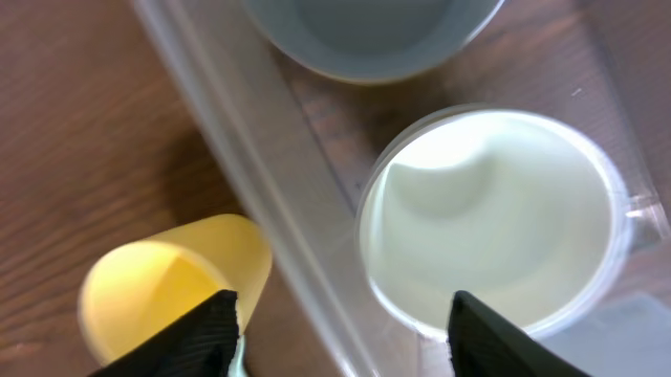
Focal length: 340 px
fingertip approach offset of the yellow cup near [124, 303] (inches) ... 2.3
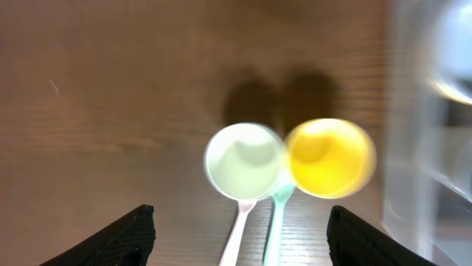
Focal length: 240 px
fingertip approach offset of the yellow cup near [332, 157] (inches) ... 6.9
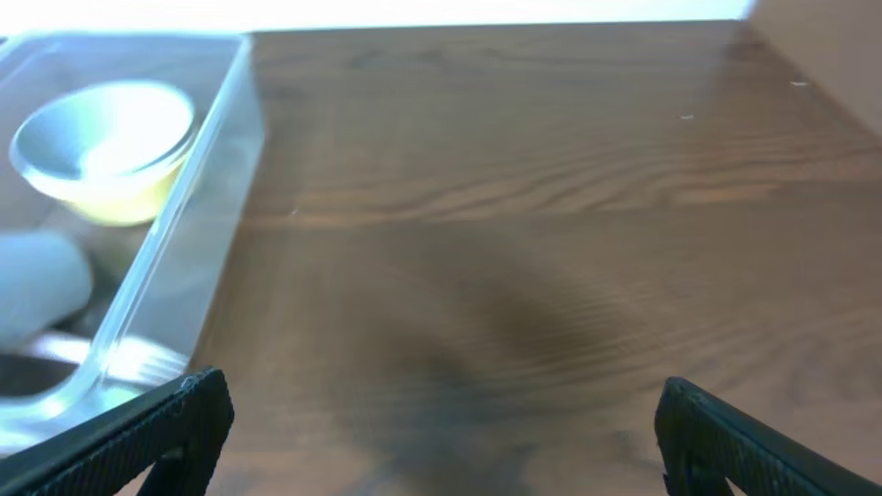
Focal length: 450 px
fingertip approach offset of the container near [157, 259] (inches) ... 5.7
